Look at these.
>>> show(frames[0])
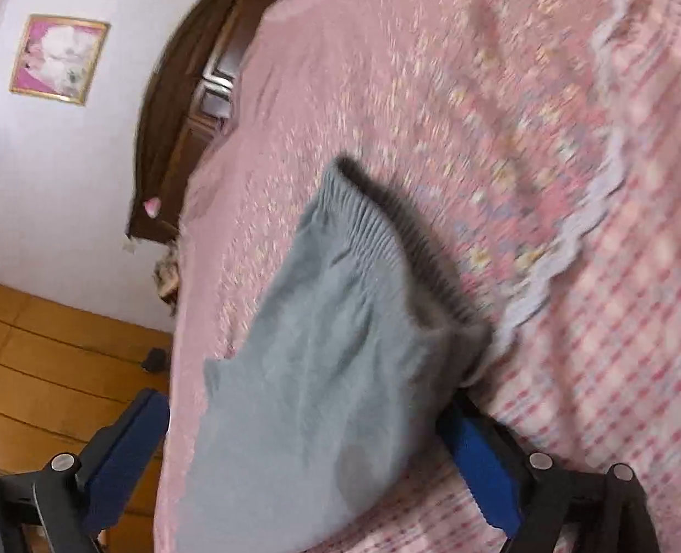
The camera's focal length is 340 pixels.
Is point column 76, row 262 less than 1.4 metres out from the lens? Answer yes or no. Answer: No
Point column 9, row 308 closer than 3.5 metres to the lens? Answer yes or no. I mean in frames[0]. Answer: Yes
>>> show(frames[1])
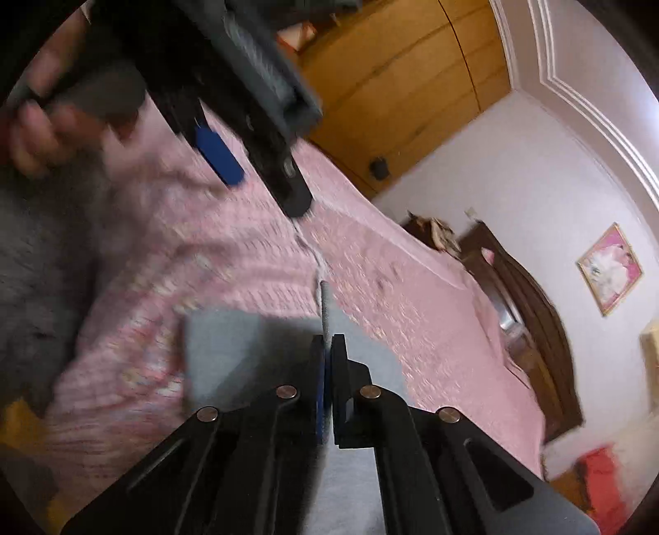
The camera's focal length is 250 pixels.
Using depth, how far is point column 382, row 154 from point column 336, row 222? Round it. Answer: Approximately 1.8 metres
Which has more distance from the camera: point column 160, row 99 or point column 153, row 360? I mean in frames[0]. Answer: Point column 153, row 360
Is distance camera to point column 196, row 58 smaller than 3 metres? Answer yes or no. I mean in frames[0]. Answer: Yes
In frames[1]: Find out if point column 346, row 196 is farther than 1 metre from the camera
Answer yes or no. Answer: No
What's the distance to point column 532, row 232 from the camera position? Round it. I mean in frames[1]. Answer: Approximately 1.6 metres
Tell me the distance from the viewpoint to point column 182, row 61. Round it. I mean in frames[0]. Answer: Approximately 1.5 metres
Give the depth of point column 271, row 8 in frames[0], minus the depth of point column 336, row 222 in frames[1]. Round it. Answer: 0.9 metres
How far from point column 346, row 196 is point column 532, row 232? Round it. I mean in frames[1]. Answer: Approximately 1.9 metres
